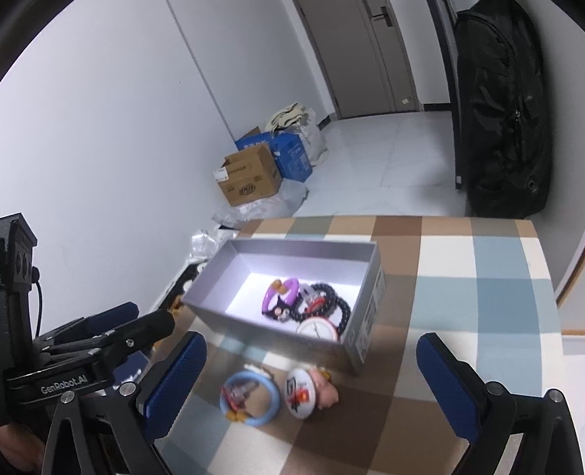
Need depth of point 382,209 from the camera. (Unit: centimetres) 101.8
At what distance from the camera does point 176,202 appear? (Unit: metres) 1.059
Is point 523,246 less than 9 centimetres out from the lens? no
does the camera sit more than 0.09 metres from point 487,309 yes
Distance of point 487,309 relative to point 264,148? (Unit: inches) 45.5
